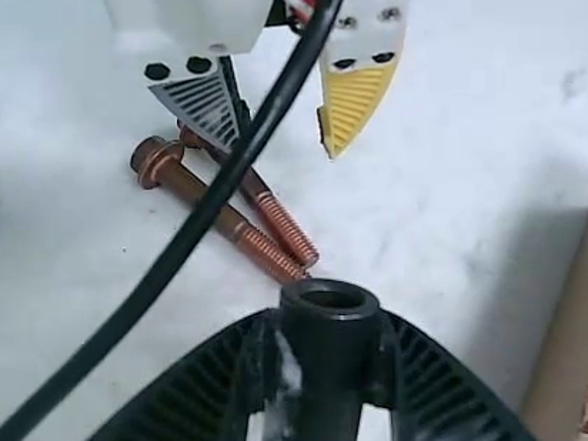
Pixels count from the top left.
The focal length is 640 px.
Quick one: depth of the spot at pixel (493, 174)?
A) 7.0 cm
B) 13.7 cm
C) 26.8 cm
C) 26.8 cm

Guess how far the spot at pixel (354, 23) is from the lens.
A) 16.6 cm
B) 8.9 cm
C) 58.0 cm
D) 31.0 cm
A) 16.6 cm

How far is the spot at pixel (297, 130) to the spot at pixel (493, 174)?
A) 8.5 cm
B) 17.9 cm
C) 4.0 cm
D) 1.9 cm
A) 8.5 cm

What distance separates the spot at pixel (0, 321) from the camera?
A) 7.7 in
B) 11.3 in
A) 7.7 in

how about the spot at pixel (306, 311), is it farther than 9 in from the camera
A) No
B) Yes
A) No

